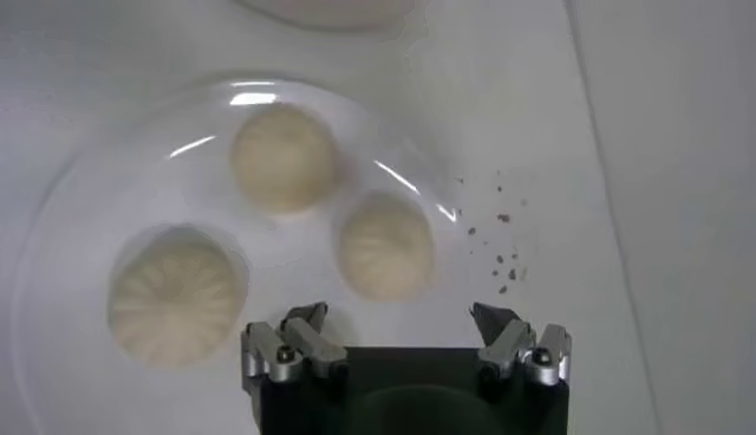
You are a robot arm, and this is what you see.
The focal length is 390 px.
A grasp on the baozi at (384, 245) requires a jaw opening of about 0.083 metres.
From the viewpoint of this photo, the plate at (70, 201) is 0.253 metres away.
